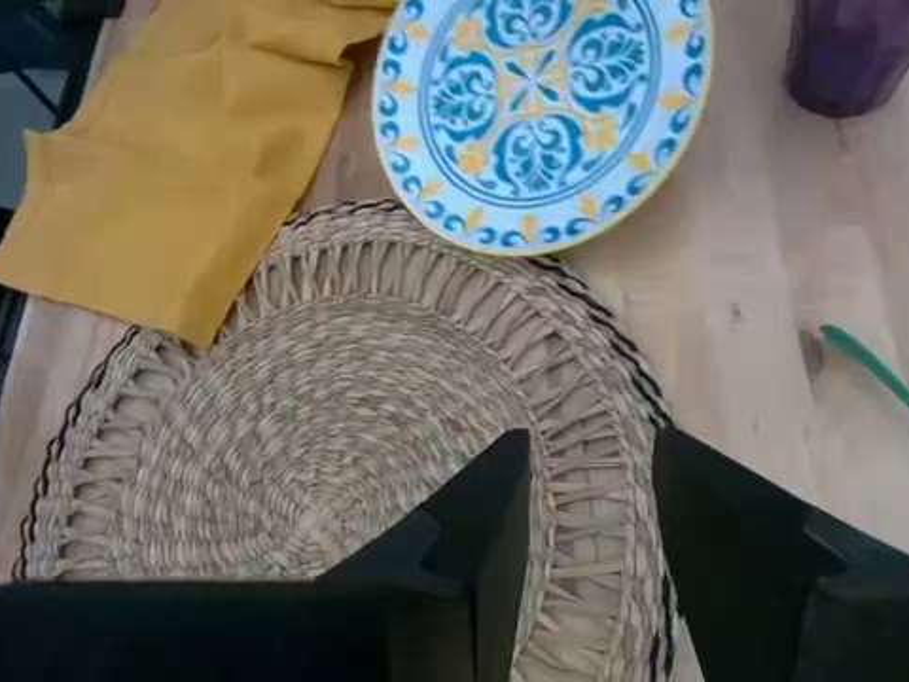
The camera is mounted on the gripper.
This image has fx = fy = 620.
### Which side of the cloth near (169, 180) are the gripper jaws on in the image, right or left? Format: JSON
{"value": "right"}

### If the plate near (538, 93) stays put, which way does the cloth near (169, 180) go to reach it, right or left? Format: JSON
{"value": "right"}

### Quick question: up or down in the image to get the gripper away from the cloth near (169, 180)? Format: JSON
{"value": "down"}

